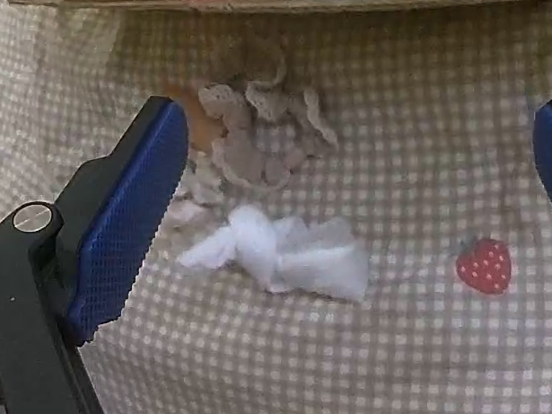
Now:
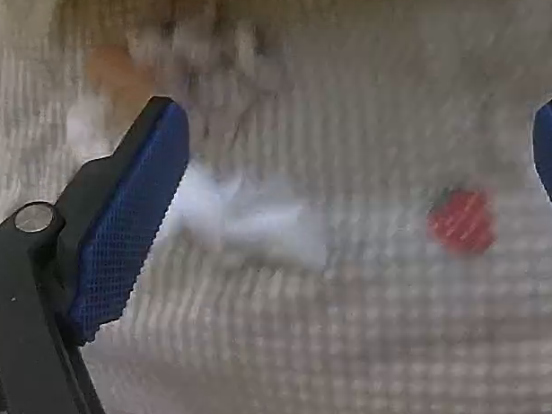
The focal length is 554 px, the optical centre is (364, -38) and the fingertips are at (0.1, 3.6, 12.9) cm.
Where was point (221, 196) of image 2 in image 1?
[275, 232]
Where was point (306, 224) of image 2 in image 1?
[351, 262]
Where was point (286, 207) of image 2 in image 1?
[335, 246]
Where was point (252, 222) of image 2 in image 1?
[302, 257]
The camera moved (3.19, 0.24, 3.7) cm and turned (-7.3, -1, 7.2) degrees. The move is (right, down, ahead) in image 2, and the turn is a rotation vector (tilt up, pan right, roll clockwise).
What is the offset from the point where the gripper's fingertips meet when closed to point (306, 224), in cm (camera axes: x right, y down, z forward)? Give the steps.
Match in image 1: (351, 262)
Lens distortion: too large to triangulate
Estimated depth ~ 17.0 cm
Right of the camera ~ -2.0 cm
Down from the camera ~ 8.8 cm
Offset = (right, down, depth) - fingertips = (-2.0, 8.8, 17.0) - (0.1, 3.6, 12.9) = (-2.1, 5.2, 4.1) cm
Is that point where the fingertips would close? no
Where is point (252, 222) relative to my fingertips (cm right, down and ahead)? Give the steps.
Match in image 1: (302, 257)
Lens distortion: too large to triangulate
Estimated depth ~ 17.6 cm
Right of the camera ~ -3.9 cm
Down from the camera ~ 9.1 cm
Offset = (right, down, depth) - fingertips = (-3.9, 9.1, 17.6) - (0.1, 3.6, 12.9) = (-4.0, 5.5, 4.7) cm
Is that point where the fingertips would close? no
